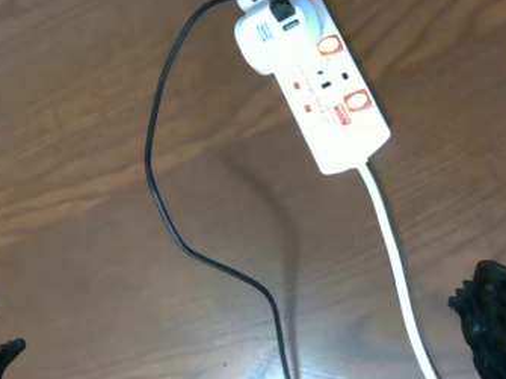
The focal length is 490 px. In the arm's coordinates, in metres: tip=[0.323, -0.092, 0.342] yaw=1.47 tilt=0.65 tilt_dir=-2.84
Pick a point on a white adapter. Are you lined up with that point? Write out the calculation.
White adapter: pixel (292, 44)
Going straight down, the gripper lands at: (317, 243)
Offset right in the picture ≈ -0.011 m
Offset up in the picture ≈ 0.162 m
Picture right, in the arm's axes = (cos(yaw), sin(yaw)) = (cos(1.47), sin(1.47)) = (0.101, 0.995)
Picture up, in the arm's axes = (-sin(yaw), cos(yaw)) = (-0.995, 0.101)
Move = offset right × picture right + offset up × picture up = -0.011 × (0.101, 0.995) + 0.162 × (-0.995, 0.101) = (-0.162, 0.005) m
Goal = tip + move = (0.323, -0.092) + (-0.162, 0.005) = (0.161, -0.087) m
Distance to move = √((-0.162)² + 0.005²) = 0.162 m
Lined up (within 0.02 m)? 0.162 ≥ 0.02, so no
